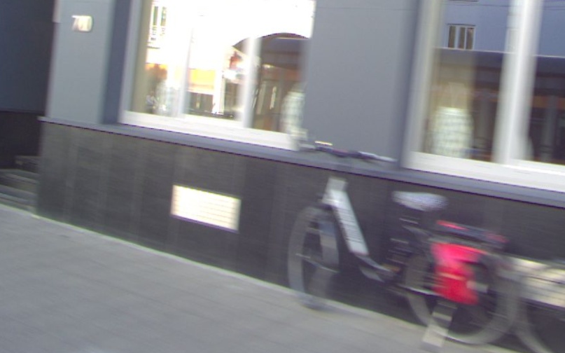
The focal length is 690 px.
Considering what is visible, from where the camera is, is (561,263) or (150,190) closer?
(561,263)

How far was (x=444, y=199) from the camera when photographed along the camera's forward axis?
15.3 feet

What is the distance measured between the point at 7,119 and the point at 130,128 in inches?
94.9

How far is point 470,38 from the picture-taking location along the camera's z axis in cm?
909

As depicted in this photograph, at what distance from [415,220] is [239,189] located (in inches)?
71.9

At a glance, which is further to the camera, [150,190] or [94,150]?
[94,150]

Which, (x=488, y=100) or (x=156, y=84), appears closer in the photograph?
(x=156, y=84)

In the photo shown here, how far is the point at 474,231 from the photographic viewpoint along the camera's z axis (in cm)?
433

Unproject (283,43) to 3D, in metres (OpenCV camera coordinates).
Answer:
(0.04, -1.87, 10.06)

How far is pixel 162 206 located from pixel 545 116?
8.16 m

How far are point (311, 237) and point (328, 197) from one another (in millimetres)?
387

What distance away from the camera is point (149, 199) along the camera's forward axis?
6.53 metres

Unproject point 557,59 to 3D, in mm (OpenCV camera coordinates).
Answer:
(5089, -2060, 12217)

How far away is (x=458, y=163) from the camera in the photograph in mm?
5060

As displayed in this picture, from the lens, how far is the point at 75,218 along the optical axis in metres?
7.21

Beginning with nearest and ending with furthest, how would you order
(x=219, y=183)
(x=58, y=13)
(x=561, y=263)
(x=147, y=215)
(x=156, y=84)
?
(x=561, y=263)
(x=219, y=183)
(x=147, y=215)
(x=156, y=84)
(x=58, y=13)

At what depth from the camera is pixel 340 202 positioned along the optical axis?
4.86 metres

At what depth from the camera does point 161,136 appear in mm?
6448

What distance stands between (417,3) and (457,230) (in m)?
1.79

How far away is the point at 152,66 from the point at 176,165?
1911 millimetres

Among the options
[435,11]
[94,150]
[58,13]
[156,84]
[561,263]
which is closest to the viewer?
[561,263]

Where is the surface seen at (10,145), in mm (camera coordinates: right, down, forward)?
(-3222, -376, 8658)

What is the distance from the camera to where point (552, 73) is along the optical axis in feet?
39.3
